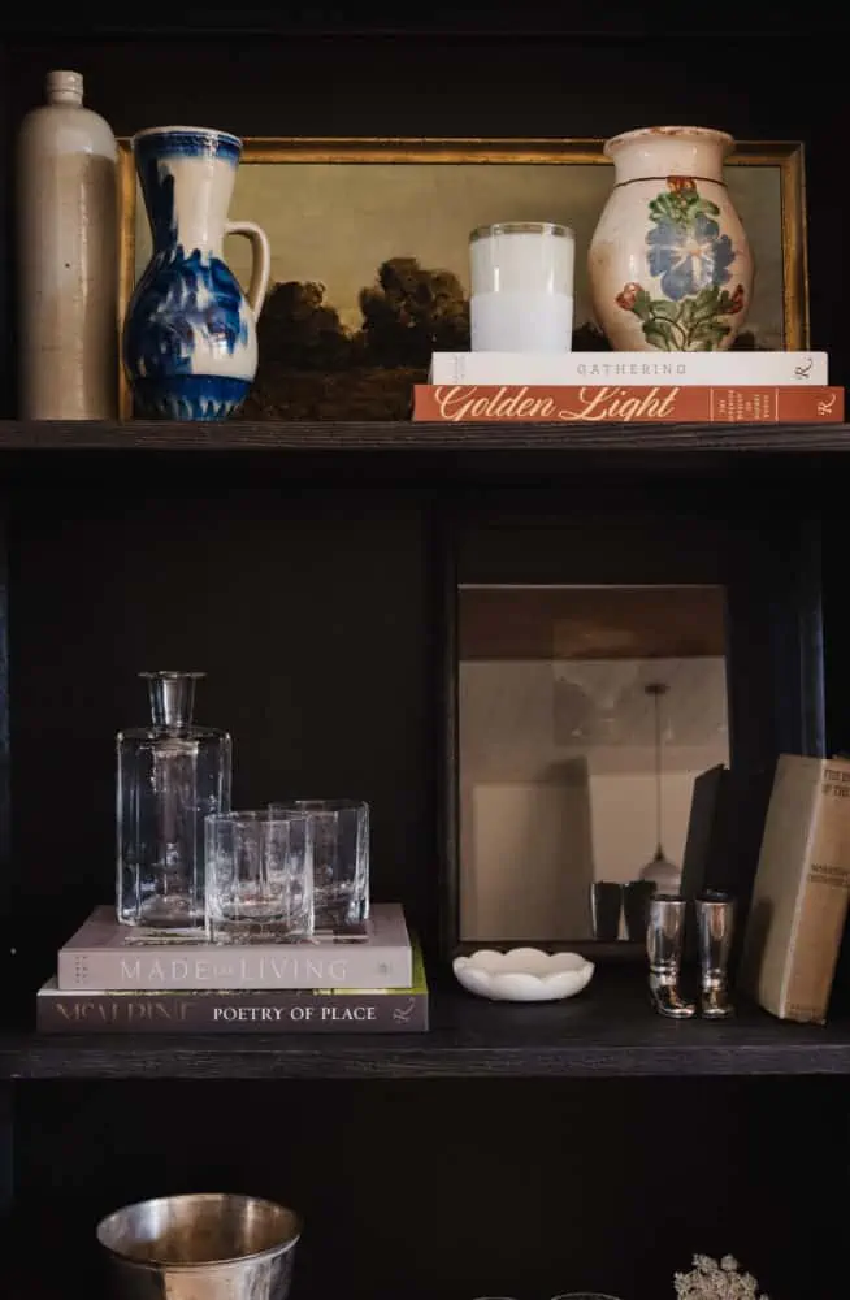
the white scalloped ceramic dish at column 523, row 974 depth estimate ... 1.92 metres.
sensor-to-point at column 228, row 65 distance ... 2.05 metres.
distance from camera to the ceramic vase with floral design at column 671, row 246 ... 1.91 metres.
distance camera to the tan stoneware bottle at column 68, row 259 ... 1.91 metres.
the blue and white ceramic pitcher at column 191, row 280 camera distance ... 1.86 metres.
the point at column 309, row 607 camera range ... 2.06 metres.
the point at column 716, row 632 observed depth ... 2.05 metres.
